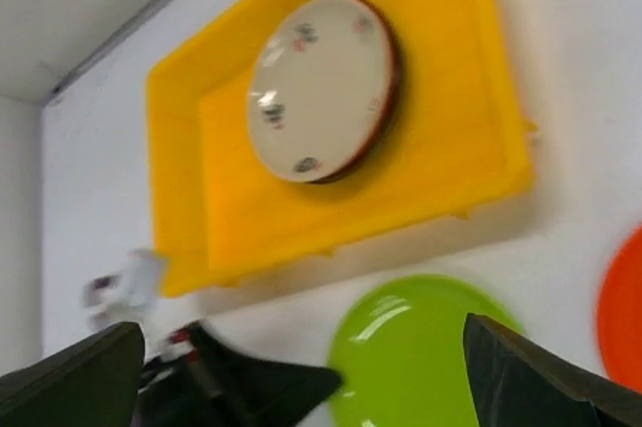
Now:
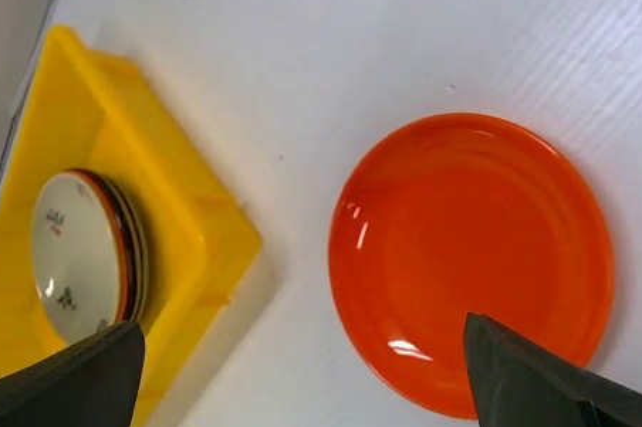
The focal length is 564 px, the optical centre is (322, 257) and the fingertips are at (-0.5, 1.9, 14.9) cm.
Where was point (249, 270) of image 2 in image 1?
[503, 198]
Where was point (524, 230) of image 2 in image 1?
out of view
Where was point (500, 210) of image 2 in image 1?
out of view
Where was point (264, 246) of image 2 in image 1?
[536, 188]
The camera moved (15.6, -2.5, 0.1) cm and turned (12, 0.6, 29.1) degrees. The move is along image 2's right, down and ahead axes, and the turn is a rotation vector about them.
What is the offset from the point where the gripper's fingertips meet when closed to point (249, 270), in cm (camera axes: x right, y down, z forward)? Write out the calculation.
Match in image 1: (503, 198)
Lens distortion: small
With the camera's turn undone = (503, 198) rotated by (-12, -0.6, -29.1) degrees = (472, 234)
Shift in x = 472 - 249 = 223 px
Pixels from centre = 472 - 322 = 150 px
Depth = (focal length × move right - pixels from centre × move ahead) / shift = (564 × 15.6 - 150 × 0.1) / 223 = (8798.4 - 15) / 223 = 8783.4 / 223 = 39.4 cm
Right of the camera = (x - centre x) × depth / focal length = (249 - 322) × 39.4 / 564 = -5.1 cm
Down from the camera = (y - centre y) × depth / focal length = (270 - 257) × 39.4 / 564 = 0.9 cm
Offset = (right, down, depth) - fingertips = (-5.1, 0.9, 39.4) - (-0.5, 1.9, 14.9) = (-4.6, -1.0, 24.5) cm
If I closed now, would that point be between the fingertips? no
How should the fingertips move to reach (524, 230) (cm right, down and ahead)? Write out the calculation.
Match in image 1: out of view, so can't triangulate
Depth by eye ≈ 25.9 cm
Right of the camera = (x - centre x) × depth / focal length = (524 - 322) × 25.9 / 564 = 9.3 cm
Down from the camera = (y - centre y) × depth / focal length = (230 - 257) × 25.9 / 564 = -1.2 cm
Offset = (right, down, depth) - fingertips = (9.3, -1.2, 25.9) - (-0.5, 1.9, 14.9) = (9.8, -3.1, 11.0) cm
If I closed now, would that point be between the fingertips? no
